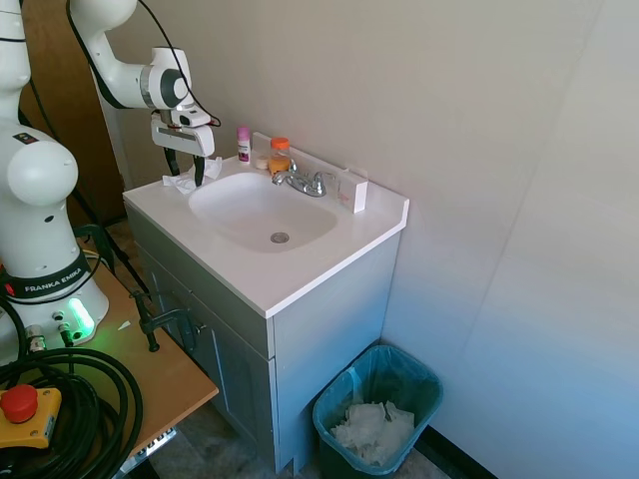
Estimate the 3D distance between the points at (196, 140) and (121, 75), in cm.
21.5
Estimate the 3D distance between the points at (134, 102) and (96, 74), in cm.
8.8
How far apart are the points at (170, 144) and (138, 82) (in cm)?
22.0
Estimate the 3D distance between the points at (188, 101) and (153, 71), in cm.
13.3
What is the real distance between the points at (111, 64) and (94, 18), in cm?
16.0
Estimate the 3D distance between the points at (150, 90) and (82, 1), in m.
0.213
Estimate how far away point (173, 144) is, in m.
1.054
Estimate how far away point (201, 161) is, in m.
1.059
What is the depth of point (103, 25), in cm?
71.0
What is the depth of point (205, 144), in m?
1.001
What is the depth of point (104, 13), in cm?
68.2
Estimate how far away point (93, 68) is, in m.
0.828
